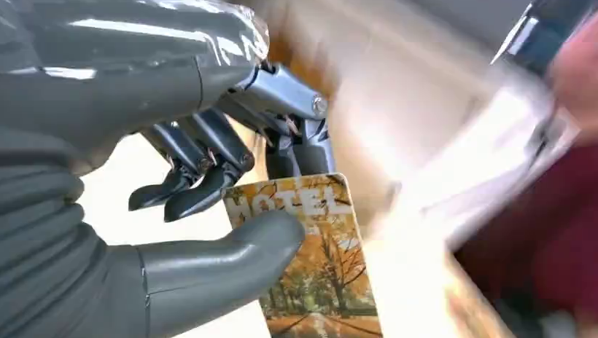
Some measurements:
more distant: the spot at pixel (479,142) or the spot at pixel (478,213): spot at pixel (478,213)
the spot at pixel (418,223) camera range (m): 0.414
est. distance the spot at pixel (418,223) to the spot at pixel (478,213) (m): 0.116
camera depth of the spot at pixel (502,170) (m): 0.402
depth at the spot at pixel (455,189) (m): 0.393
